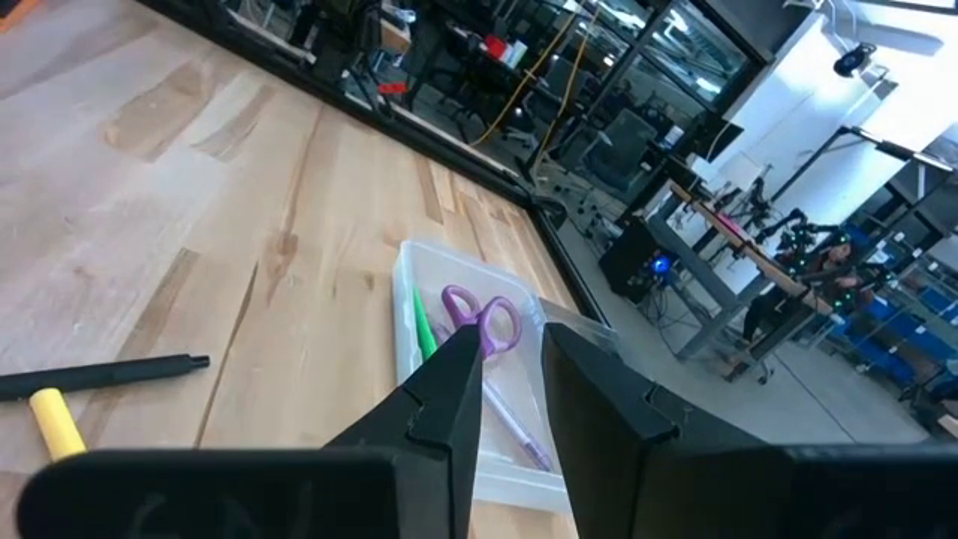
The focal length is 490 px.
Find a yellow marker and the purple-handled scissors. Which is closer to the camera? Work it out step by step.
Yellow marker: pixel (51, 412), depth ≈ 18.6 cm
Purple-handled scissors: pixel (454, 291), depth ≈ 41.7 cm
Depths: 18.6 < 41.7
Answer: yellow marker
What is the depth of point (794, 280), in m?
2.929
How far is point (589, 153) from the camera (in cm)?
395.6
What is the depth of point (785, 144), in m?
3.936
